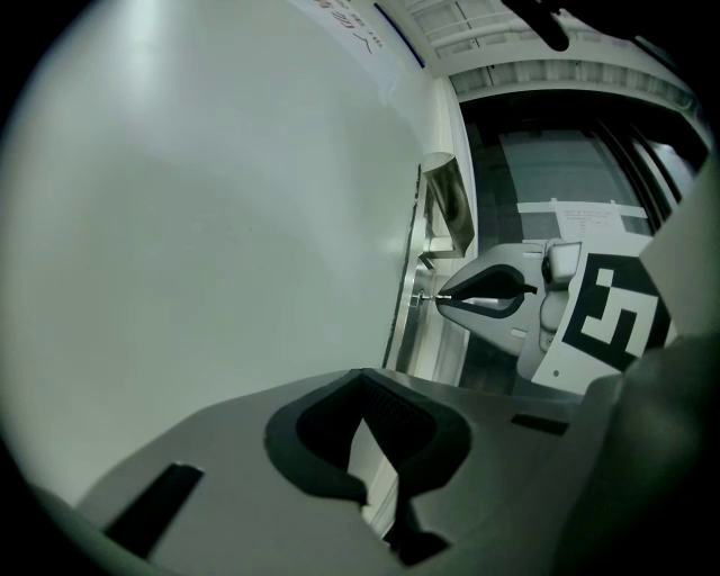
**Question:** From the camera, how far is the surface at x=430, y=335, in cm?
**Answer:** Approximately 22.4 centimeters.

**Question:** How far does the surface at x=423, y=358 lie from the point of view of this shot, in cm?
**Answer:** Approximately 21.9 centimeters.

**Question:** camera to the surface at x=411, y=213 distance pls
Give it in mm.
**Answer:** That's 199 millimeters.

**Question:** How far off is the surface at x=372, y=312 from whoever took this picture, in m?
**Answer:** It's about 0.151 meters away.

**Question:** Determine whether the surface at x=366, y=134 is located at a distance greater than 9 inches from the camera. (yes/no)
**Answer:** no

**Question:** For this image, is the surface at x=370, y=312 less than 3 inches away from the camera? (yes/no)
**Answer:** no

